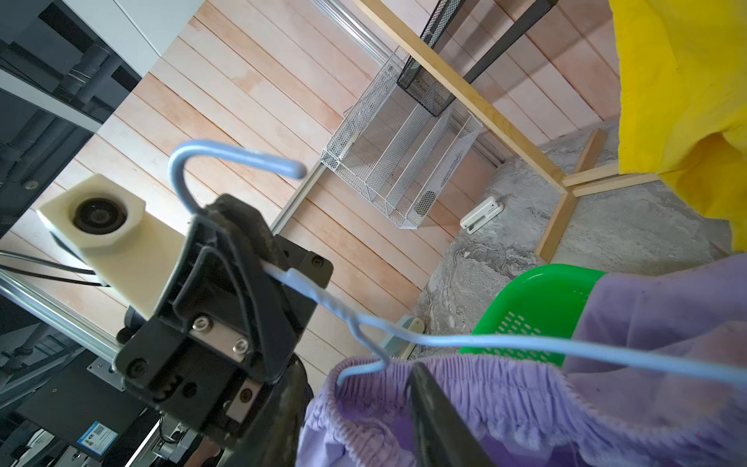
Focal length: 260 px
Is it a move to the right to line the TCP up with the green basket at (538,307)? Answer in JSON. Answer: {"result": true}
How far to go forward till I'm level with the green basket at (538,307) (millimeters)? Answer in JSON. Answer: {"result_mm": 190}
